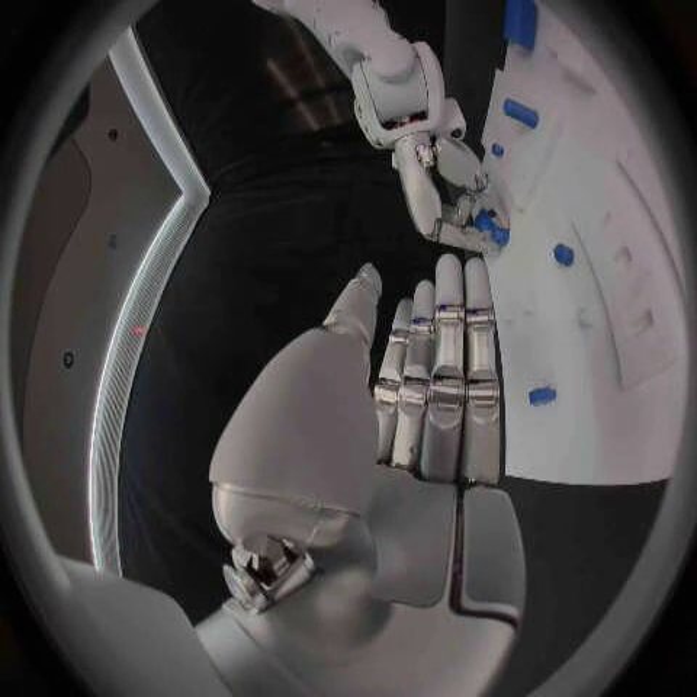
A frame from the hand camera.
Judging from the image, how far is the surface at 246,201 from the surface at 398,280?
Approximately 122.0 cm
From the camera's viewpoint, is the surface at 231,324 closer in than the surface at 501,231?
Nope
For this image, determine the depth of the surface at 230,321.
Approximately 88.1 cm
